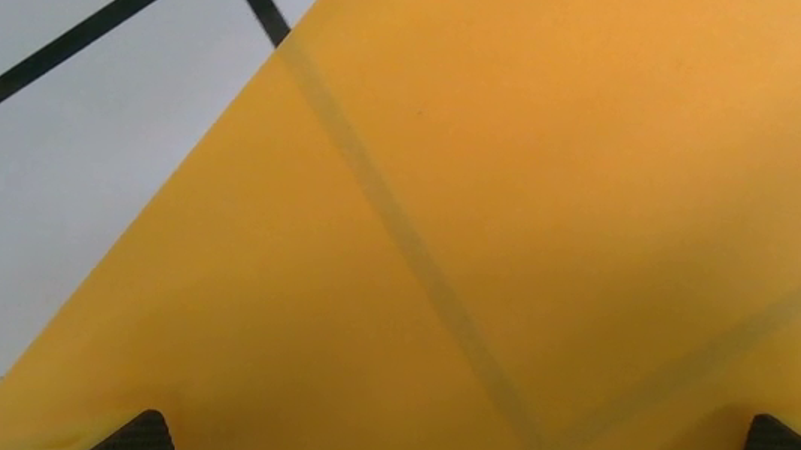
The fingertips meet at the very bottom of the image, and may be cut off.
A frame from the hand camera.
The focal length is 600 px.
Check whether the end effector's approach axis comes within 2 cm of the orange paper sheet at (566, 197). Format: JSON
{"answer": false}

